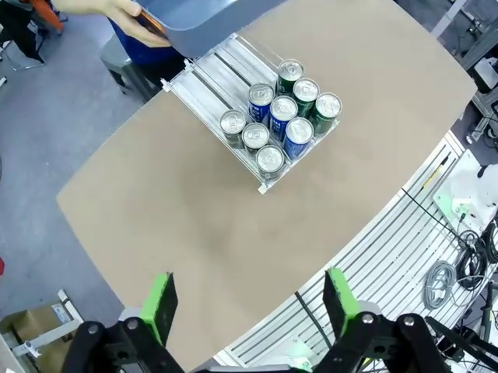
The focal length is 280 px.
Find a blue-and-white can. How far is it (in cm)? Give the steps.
Pixel: (299, 127)
Opposite edges: (286, 132), (307, 144)
Span in pixels = sqrt((307 - 286)^2 + (144 - 132)^2) = 24 px
Real span ≈ 4.6 cm
Depth = focal length * real span / span in pixels = 280 * 4.6 / 24 = 53.7 cm
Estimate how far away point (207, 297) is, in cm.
61.2
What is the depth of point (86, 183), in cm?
65.9
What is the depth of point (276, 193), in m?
0.633
